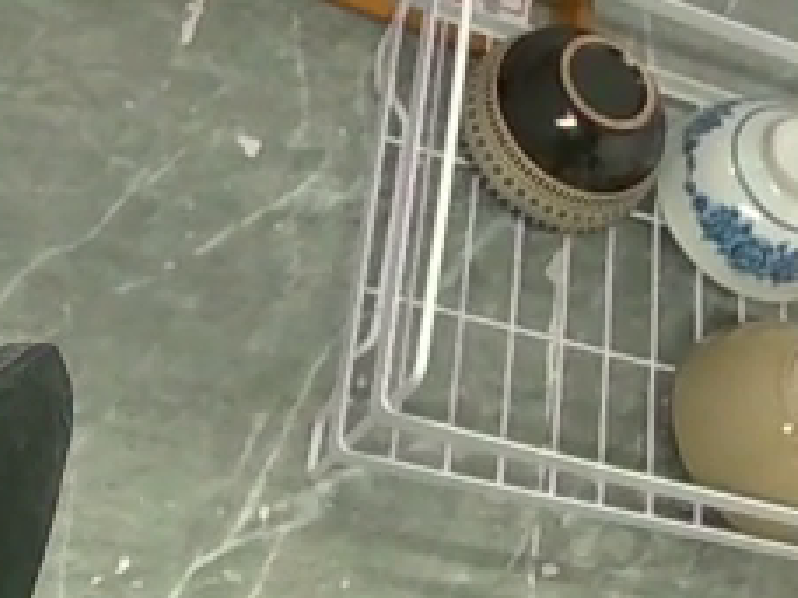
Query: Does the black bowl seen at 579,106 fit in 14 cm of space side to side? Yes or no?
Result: yes
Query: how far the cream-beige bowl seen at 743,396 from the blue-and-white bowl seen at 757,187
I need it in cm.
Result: ~11.6 cm
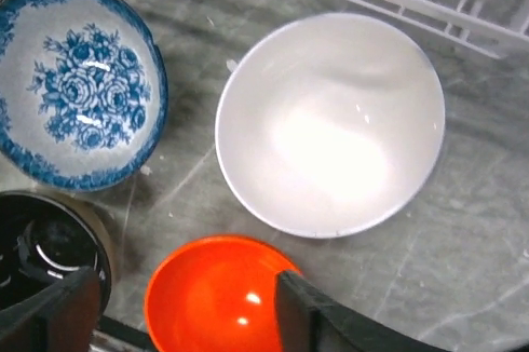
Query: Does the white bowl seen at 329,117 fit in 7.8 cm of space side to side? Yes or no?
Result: no
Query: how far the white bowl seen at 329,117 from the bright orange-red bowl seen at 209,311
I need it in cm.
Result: ~15.8 cm
